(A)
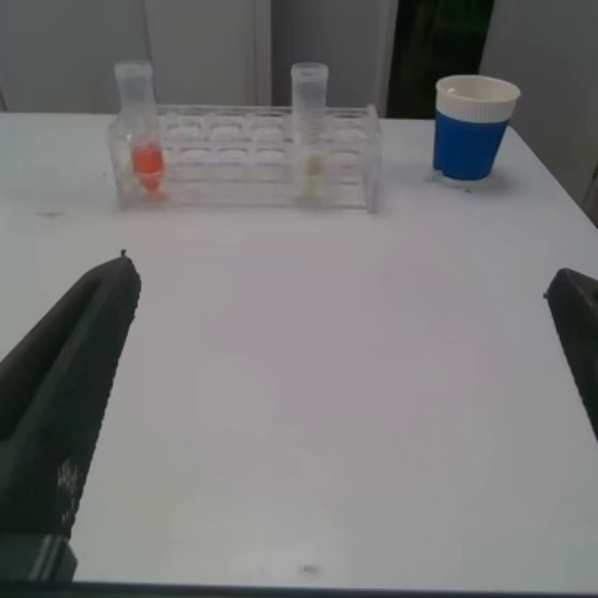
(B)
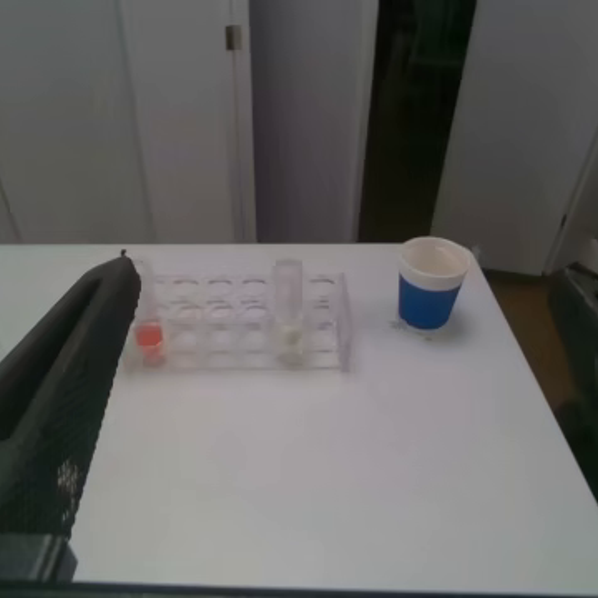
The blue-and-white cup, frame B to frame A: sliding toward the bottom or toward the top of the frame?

Toward the top

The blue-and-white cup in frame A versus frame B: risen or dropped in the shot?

Risen

